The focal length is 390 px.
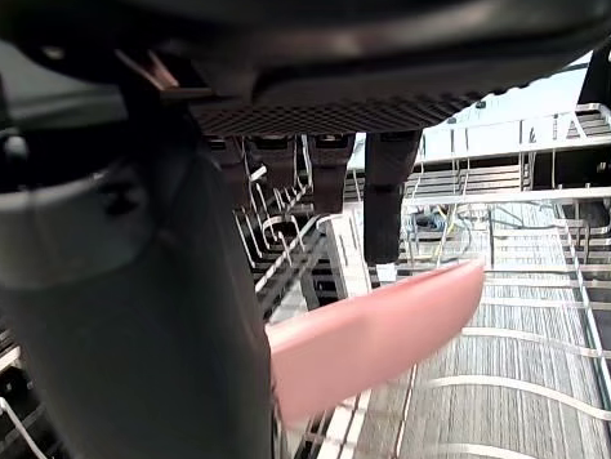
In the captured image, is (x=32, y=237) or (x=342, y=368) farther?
(x=342, y=368)

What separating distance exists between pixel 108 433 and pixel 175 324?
0.021 metres

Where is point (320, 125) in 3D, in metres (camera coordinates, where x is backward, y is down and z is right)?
(-0.078, -0.021, 0.003)

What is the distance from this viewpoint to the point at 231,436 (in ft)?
0.213

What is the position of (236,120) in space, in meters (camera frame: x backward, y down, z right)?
(-0.071, -0.020, -0.012)

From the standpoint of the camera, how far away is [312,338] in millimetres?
140

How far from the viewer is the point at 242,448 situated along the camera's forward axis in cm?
6.7

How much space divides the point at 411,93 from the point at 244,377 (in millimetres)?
54

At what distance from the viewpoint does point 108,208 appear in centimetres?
4.7

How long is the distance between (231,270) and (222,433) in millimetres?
27

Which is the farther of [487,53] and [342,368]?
[342,368]

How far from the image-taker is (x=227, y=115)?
0.069 metres

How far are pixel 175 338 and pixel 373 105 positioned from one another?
0.161 ft

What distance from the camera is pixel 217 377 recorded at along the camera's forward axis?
6.0 cm

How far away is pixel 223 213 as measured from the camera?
2.44 inches

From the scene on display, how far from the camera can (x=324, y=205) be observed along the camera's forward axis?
161 mm

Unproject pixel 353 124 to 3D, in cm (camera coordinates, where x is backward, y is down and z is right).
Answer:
(-7.8, -2.1, 1.0)

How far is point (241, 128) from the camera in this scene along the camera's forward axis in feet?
0.245

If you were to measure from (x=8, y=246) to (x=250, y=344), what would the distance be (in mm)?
38

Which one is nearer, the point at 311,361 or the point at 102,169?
the point at 102,169
